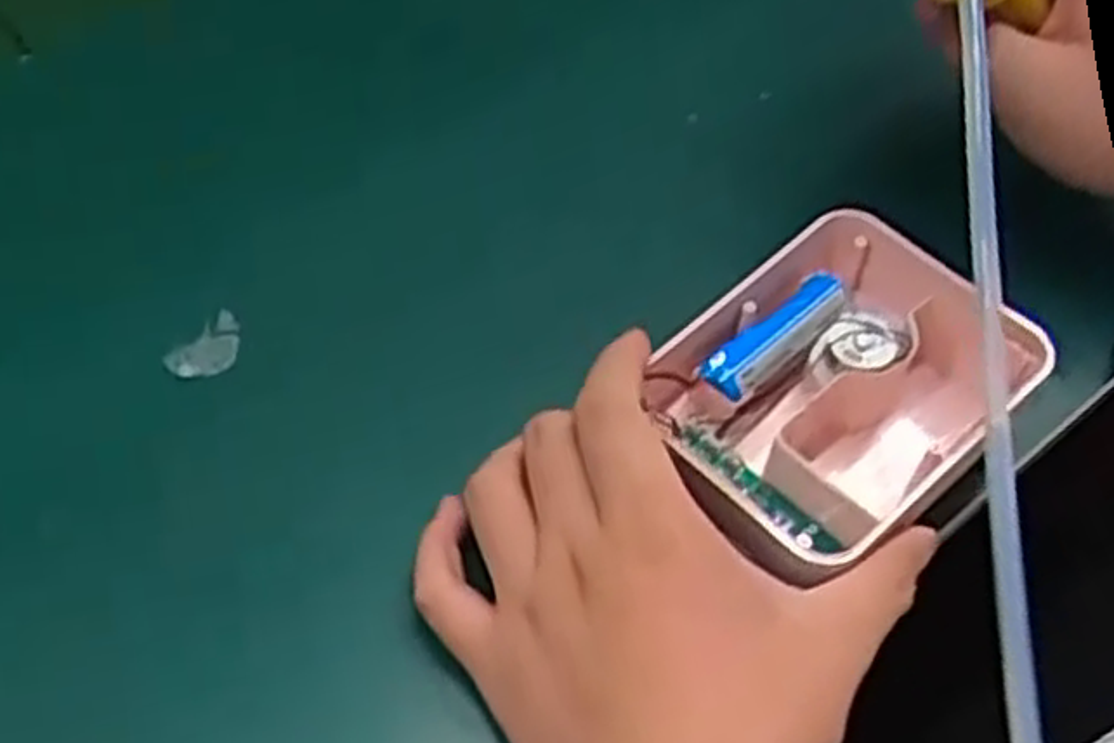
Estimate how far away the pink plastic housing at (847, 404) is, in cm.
43.8
